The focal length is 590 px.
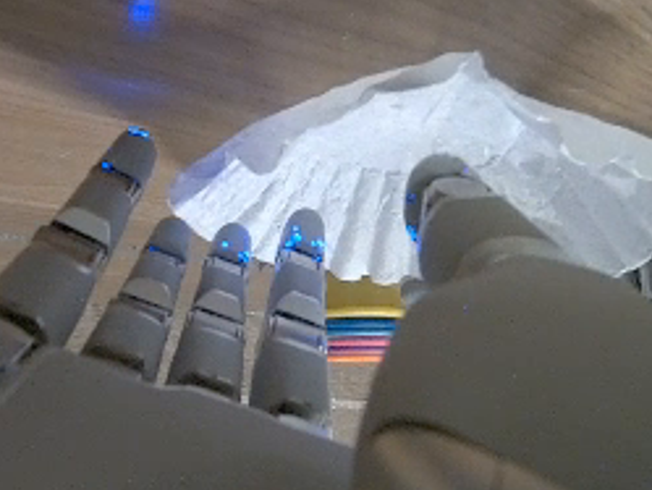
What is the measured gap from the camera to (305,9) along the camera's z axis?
0.537 feet

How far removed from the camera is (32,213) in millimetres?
322

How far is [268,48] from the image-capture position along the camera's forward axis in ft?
0.591

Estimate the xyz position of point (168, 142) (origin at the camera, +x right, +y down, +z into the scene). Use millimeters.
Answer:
(-67, -40, 241)

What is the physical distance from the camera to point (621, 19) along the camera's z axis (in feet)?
0.597

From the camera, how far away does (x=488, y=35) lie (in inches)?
7.19

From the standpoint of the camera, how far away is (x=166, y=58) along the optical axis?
0.181 metres

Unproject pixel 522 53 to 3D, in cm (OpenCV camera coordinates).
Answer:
(6.0, -5.5, 19.4)

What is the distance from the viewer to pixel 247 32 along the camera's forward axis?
6.74 inches

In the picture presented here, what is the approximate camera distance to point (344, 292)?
0.421 m

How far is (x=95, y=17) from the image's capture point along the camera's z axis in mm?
159
